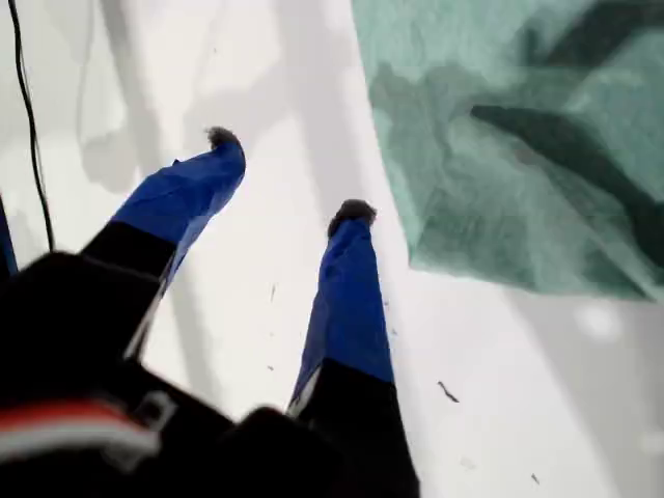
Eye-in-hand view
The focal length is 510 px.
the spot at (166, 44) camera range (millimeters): 308
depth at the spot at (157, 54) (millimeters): 316
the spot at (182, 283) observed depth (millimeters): 358
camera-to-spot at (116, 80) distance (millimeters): 350
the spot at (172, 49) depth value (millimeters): 306
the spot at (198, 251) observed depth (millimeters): 338
